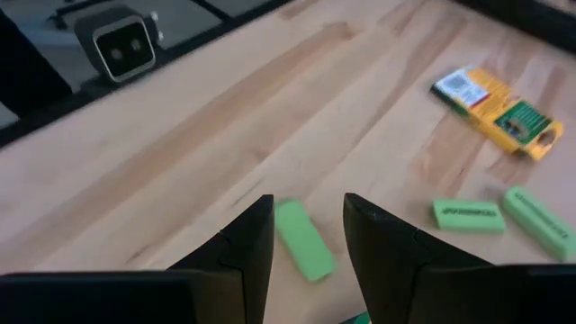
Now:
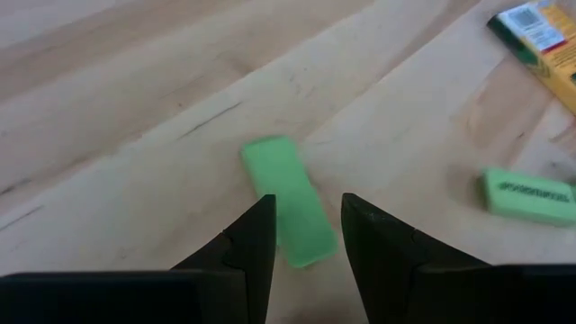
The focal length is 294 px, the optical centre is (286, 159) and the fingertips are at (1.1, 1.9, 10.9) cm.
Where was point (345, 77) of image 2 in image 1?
[329, 150]
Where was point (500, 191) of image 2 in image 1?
[444, 215]
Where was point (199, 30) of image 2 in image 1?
[227, 133]
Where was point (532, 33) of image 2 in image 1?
[462, 93]
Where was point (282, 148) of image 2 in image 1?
[293, 207]
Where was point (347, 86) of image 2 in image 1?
[332, 156]
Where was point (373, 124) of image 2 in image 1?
[352, 180]
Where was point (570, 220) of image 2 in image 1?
[497, 229]
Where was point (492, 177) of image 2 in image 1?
[437, 206]
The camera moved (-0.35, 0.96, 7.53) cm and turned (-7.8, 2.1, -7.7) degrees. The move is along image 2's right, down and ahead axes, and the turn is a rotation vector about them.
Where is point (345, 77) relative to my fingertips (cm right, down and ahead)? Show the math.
In image 1: (329, 150)
Lens distortion: small
Without the rotation = (329, 150) rotated by (7.8, -2.1, 7.7) degrees = (322, 115)
Shift in y = 115 - 77 = 38 px
Pixels from centre = 115 - 159 = -44 px
Depth = (focal length * move down - pixels from centre * move ahead) / shift = (294 * 0.96 - (-44) * 7.53) / 38 = (282.24 - (-331.32)) / 38 = 613.56 / 38 = 16.1 cm
Right of the camera = (x - centre x) * depth / focal length = (345 - 286) * 16.1 / 294 = 3.2 cm
Down from the camera = (y - centre y) * depth / focal length = (77 - 159) * 16.1 / 294 = -4.5 cm
Offset = (right, down, depth) - fingertips = (3.2, -4.5, 16.1) - (1.1, 1.9, 10.9) = (2.1, -6.4, 5.2) cm
Between the fingers? no
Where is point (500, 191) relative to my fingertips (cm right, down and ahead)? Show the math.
In image 1: (444, 215)
Lens distortion: small
Without the rotation = (444, 215) rotated by (7.8, -2.1, 7.7) degrees = (421, 193)
Shift in x = 421 - 500 = -79 px
Pixels from centre = 421 - 286 = 135 px
Depth = (focal length * move right - pixels from centre * move ahead) / shift = (294 * (-0.35) - 135 * 7.53) / (-79) = (-102.9 - 1016.55) / (-79) = -1119.45 / (-79) = 14.2 cm
Right of the camera ~ 10.5 cm
Down from the camera ~ 1.6 cm
Offset = (right, down, depth) - fingertips = (10.5, 1.6, 14.2) - (1.1, 1.9, 10.9) = (9.4, -0.3, 3.3) cm
Between the fingers? no
